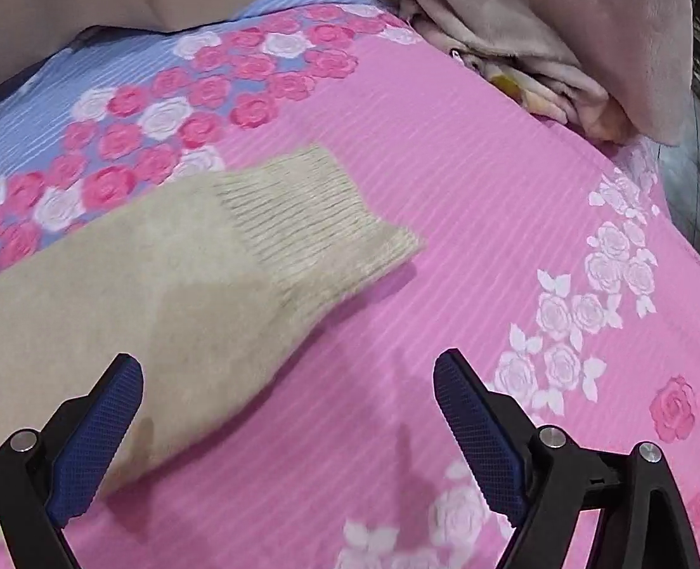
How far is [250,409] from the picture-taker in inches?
5.97

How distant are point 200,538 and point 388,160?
20.8 cm

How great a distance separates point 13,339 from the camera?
5.29 inches

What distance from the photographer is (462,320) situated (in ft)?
0.571

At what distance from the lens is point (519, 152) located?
0.221 meters

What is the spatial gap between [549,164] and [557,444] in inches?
7.87

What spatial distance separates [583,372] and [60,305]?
0.832 feet

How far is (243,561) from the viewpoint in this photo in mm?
123

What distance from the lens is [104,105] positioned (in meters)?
0.220

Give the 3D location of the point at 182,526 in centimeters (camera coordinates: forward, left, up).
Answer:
(12.7, 6.3, -10.1)

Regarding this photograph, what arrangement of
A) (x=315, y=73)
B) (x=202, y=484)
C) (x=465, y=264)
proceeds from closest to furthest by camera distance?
(x=202, y=484), (x=465, y=264), (x=315, y=73)

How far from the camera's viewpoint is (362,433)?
0.151m

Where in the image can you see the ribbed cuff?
[321,212]

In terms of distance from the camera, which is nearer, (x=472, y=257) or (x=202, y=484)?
(x=202, y=484)

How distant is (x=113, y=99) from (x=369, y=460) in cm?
28.2

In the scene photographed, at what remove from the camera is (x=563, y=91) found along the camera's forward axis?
10.62 inches

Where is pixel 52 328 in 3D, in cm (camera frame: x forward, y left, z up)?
(14.0, 13.3, -2.4)

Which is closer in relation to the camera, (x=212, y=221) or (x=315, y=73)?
(x=212, y=221)
